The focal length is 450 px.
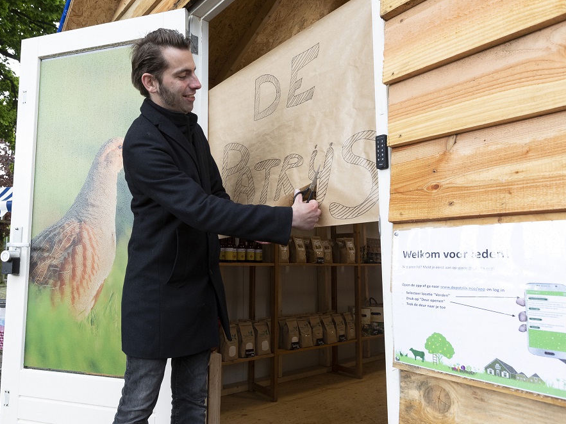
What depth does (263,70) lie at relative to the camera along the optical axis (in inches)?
80.3

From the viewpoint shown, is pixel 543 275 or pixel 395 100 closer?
pixel 543 275

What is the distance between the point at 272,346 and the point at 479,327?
320cm

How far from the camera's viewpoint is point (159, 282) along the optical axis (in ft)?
4.77

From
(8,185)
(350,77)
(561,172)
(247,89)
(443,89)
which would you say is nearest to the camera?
(561,172)

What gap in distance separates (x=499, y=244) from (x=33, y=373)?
222 cm

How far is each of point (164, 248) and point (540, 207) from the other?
1.06 metres

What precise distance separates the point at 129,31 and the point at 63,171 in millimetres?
785

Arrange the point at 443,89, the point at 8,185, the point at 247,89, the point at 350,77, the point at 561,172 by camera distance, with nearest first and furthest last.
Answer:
the point at 561,172 < the point at 443,89 < the point at 350,77 < the point at 247,89 < the point at 8,185

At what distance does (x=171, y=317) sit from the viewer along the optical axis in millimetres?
1435

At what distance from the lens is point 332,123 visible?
1.65 m

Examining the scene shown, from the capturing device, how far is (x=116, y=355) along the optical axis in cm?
211

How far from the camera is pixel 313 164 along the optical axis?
1694mm

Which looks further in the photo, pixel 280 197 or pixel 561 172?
pixel 280 197

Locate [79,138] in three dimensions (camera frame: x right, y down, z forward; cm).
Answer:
(-106, -38, 233)

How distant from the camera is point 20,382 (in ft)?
7.43

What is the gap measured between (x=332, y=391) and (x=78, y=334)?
8.52 ft

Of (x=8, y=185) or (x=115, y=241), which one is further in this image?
(x=8, y=185)

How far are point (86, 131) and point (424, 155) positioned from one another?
70.2 inches

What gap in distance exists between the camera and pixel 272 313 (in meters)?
4.13

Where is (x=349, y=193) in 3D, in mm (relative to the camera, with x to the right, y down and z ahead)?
(224, -64, 1535)

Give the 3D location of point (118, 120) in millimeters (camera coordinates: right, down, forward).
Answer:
(-823, -458, 2263)

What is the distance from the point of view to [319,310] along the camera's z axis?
4953mm
